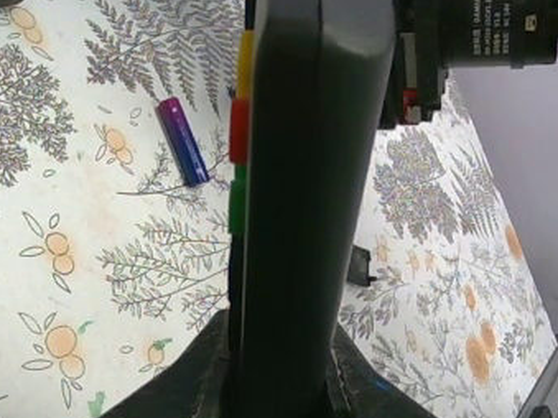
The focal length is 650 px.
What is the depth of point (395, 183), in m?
0.493
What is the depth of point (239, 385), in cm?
9.0
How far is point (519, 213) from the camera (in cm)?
74.4
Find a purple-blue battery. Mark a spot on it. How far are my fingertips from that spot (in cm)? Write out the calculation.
Where the fingertips would meet: at (279, 329), depth ≈ 14.9 cm
Purple-blue battery: at (172, 114), depth ≈ 30.1 cm
Forward = object depth - fingertip depth = 30.1 - 14.9 = 15.2 cm
Right of the fingertips ≈ -5.1 cm
Down from the fingertips ≈ -8.2 cm
Distance = √(forward² + right² + down²) = √(15.2² + (-5.1)² + (-8.2)²) = 18.0 cm
